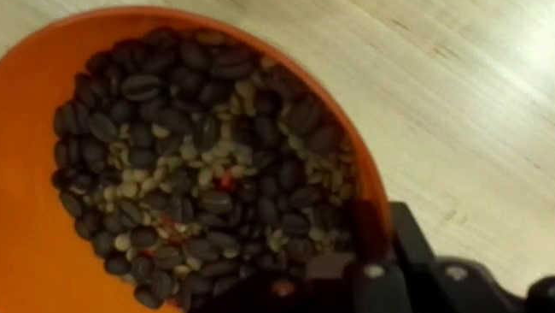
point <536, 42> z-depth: 10.9 inches
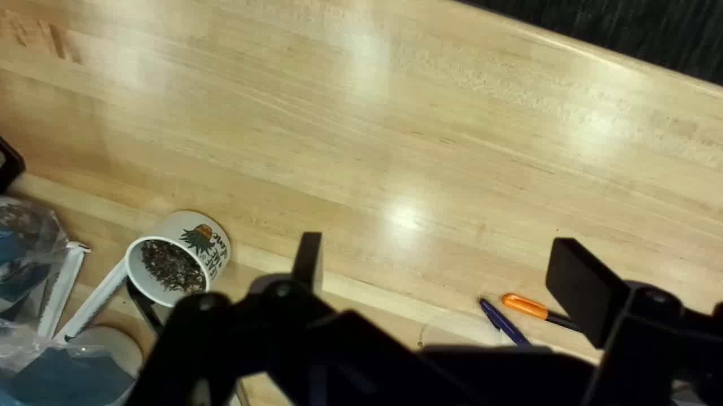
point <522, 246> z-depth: 14.5 inches
